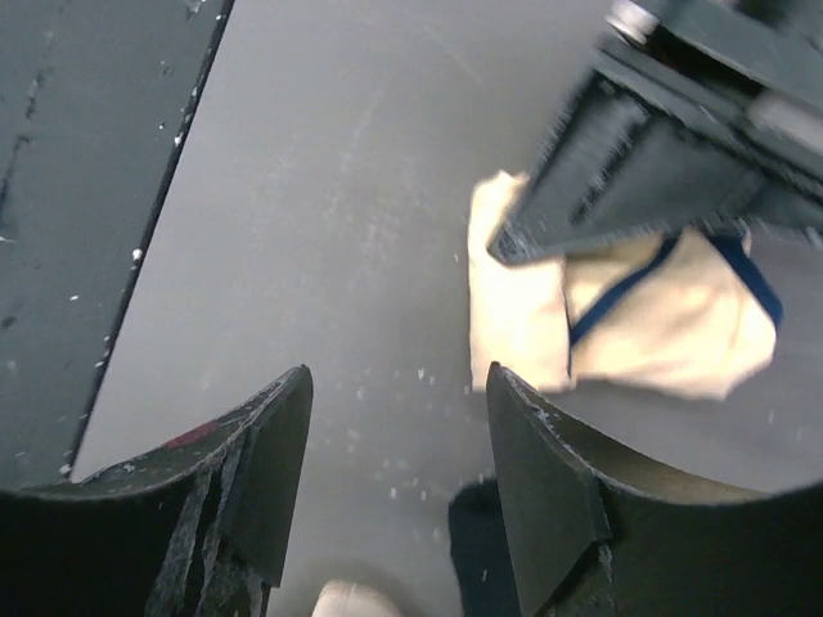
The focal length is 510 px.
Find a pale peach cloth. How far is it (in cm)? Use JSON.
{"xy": [689, 333], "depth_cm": 21.1}
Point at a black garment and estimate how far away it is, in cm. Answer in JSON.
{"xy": [481, 559], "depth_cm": 20.7}
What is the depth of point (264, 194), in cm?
22.4
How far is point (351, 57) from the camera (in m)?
0.22
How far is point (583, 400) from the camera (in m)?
0.23
